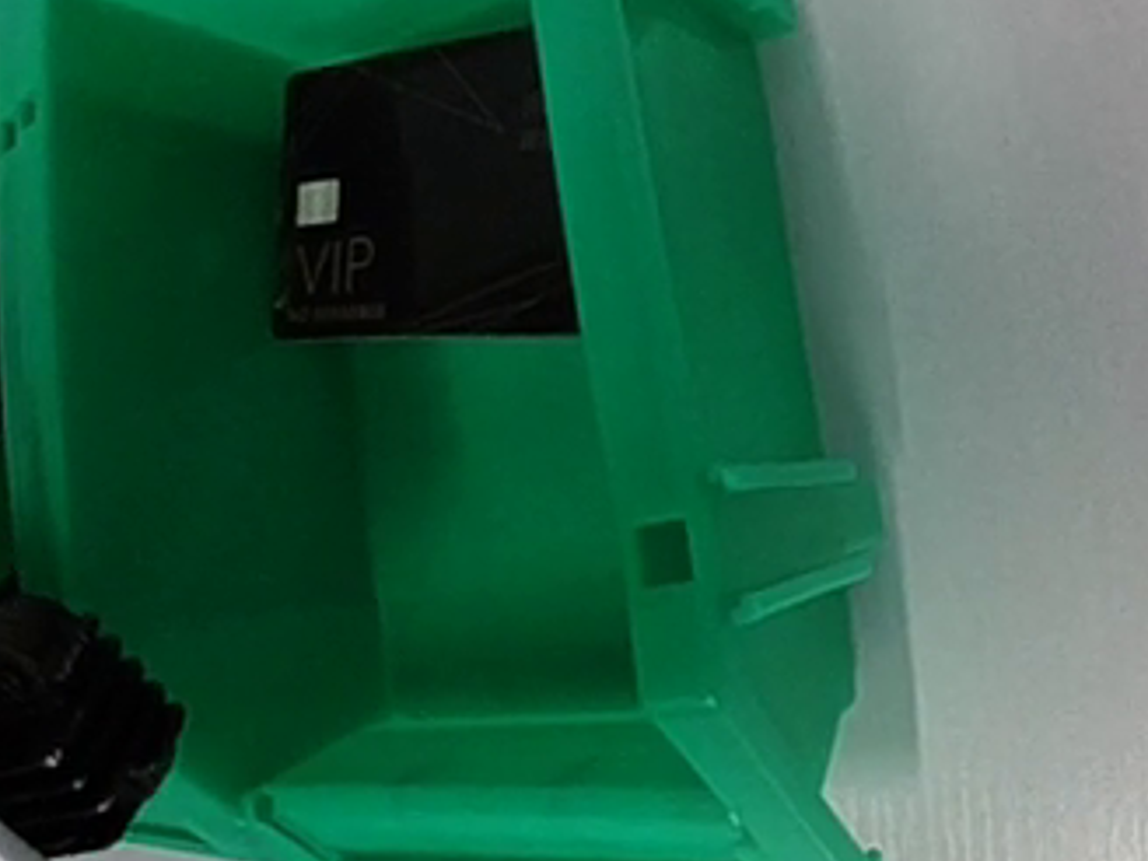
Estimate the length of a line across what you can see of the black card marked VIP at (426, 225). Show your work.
Real size: about 5.4 cm
Endpoints: (426, 47), (426, 337)
Apparent size = 337 - 47 = 290 px
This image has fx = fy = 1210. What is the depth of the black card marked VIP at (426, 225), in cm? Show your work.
Distance from the camera = focal length * real size / apparent size = 1210 * 5.4 / 290 = 22.5 cm
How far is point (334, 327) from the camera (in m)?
0.22
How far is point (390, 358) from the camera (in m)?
0.25
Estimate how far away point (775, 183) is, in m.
0.20
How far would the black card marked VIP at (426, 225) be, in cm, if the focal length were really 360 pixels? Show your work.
Distance from the camera = focal length * real size / apparent size = 360 * 5.4 / 290 = 6.7 cm
